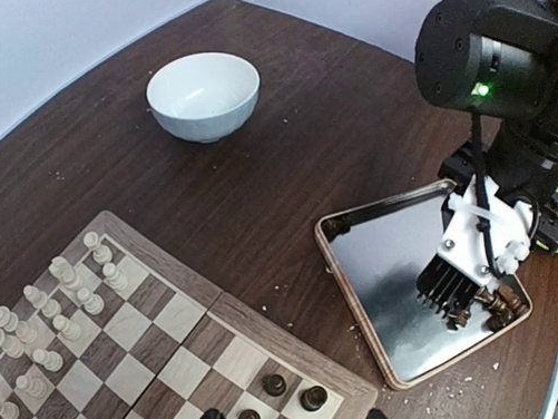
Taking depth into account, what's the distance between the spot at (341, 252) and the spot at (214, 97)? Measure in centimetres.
They're about 23.2 cm apart.
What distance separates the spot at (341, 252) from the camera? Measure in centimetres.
33.7 cm or so.
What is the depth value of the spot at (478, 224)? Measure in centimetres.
Looks like 19.3 cm.
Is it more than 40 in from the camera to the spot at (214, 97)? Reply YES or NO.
NO
